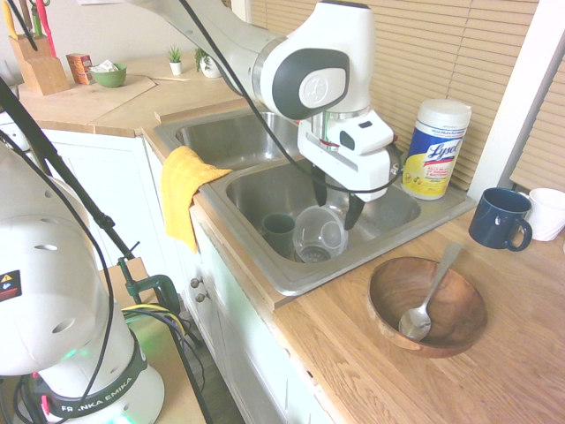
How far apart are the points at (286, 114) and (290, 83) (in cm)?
4.2
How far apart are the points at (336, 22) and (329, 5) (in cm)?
2.3
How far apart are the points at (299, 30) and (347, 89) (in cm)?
9.1
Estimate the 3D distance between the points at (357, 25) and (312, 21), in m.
0.055
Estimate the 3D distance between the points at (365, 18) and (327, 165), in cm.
22.3
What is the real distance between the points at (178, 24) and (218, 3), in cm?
5.7
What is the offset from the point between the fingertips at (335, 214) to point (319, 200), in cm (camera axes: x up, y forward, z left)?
2.5, 1.8, 2.8
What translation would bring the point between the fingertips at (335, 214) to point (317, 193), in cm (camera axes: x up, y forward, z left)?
3.9, 1.1, 3.2
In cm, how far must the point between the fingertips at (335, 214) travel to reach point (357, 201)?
8.8
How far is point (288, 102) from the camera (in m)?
0.413
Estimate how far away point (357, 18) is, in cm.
41.8
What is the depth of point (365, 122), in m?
0.491
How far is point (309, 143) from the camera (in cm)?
60.7
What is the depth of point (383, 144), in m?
0.484
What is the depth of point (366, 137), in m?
0.471
